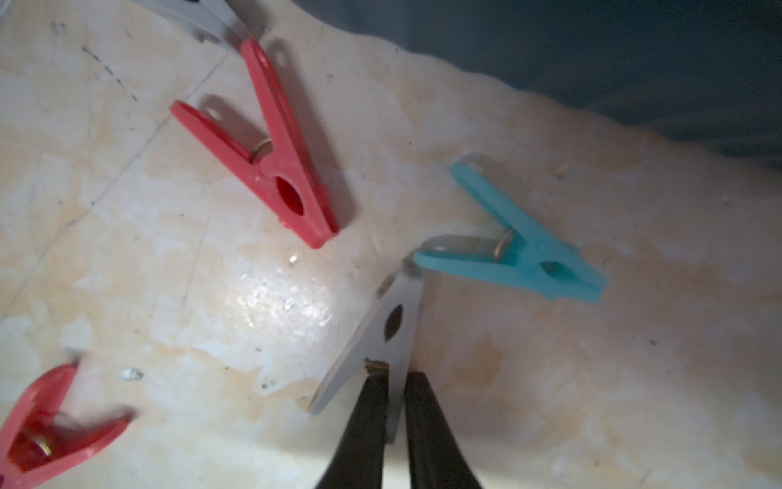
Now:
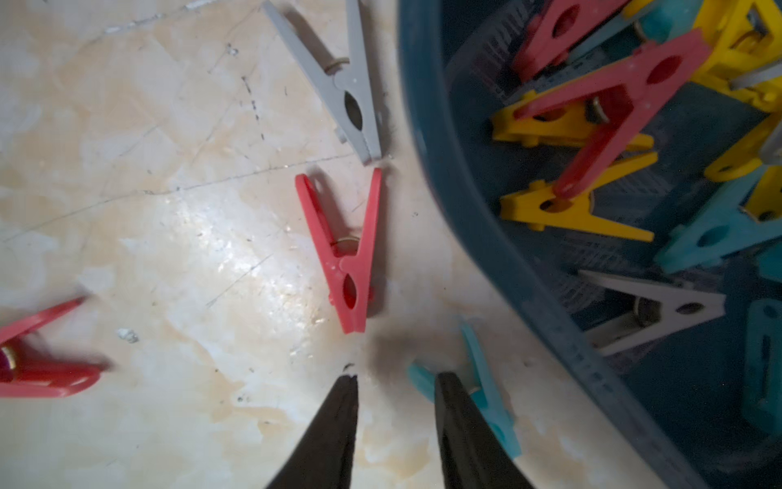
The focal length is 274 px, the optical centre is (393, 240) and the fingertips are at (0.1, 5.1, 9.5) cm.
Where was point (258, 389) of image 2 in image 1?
[275, 367]
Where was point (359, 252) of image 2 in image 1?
[275, 145]
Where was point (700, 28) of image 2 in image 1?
out of view
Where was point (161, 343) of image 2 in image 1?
[163, 367]
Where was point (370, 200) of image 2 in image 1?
[252, 75]
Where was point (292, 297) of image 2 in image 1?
[255, 251]
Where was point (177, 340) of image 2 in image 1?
[175, 356]
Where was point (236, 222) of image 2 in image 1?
[160, 204]
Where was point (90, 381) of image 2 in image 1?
[117, 433]
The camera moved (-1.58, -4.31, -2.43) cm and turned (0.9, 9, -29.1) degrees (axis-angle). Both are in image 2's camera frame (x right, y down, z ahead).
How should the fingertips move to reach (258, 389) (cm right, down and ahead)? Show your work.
In image 1: (275, 367)
Lens distortion: small
With the camera's turn undone = (275, 367) rotated by (-0.9, -9, 29.1) degrees = (165, 292)
Shift in y = 292 - 389 = -97 px
Pixels from centre = 292 - 240 = 52 px
Depth = (focal length * move down - pixels from centre * move ahead) / shift = (274 * (-4.31) - 52 * (-2.43)) / (-97) = (-1180.94 - (-126.36)) / (-97) = -1054.58 / (-97) = 10.9 cm
Right of the camera ≈ -5.3 cm
Down from the camera ≈ 5.6 cm
From the fingertips = (right, down, depth) - fingertips = (-5.3, 5.6, 10.9) - (0.1, 5.1, 9.5) = (-5.4, 0.5, 1.4) cm
Between the fingers? no
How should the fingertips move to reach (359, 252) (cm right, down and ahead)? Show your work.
In image 1: (275, 145)
Lens distortion: small
With the camera's turn undone = (275, 145) rotated by (-0.9, -9, 29.1) degrees = (289, 84)
Shift in y = 84 - 252 = -168 px
Pixels from centre = 84 - 240 = -156 px
Depth = (focal length * move down - pixels from centre * move ahead) / shift = (274 * (-4.31) - (-156) * (-2.43)) / (-168) = (-1180.94 - 379.08) / (-168) = -1560.02 / (-168) = 9.3 cm
Right of the camera = (x - centre x) * depth / focal length = (359 - 393) * 9.3 / 274 = -1.2 cm
Down from the camera = (y - centre y) * depth / focal length = (252 - 240) * 9.3 / 274 = 0.4 cm
From the fingertips = (right, down, depth) - fingertips = (-1.2, 0.4, 9.3) - (0.1, 5.1, 9.5) = (-1.3, -4.7, -0.2) cm
Between the fingers? no
